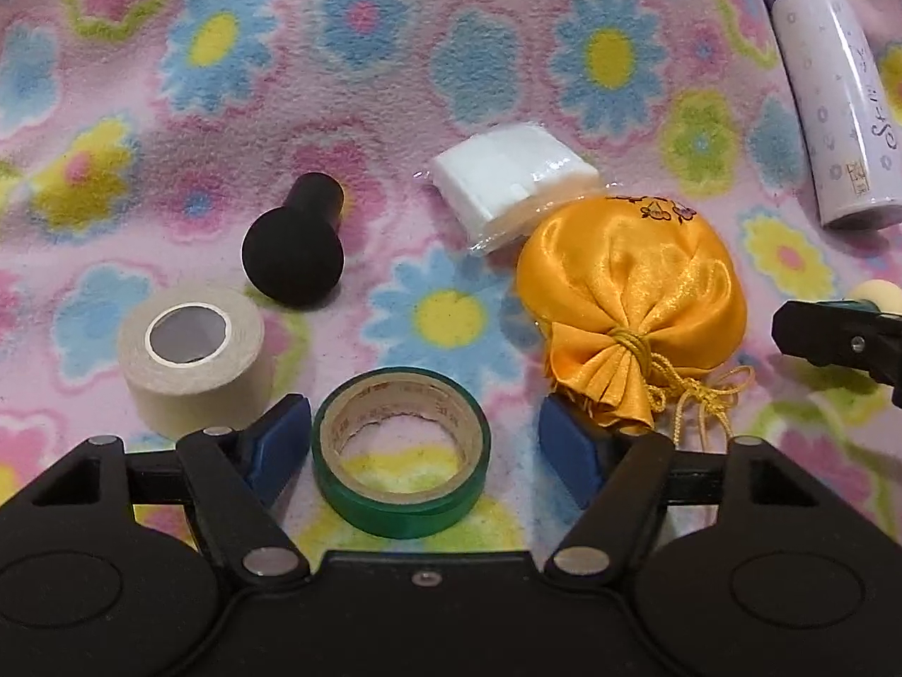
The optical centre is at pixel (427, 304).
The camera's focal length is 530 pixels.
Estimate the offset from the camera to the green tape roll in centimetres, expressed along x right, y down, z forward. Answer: (-0.8, 4.9, 14.7)
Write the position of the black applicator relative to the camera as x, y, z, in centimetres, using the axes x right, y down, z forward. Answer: (-4.7, -1.3, 18.0)
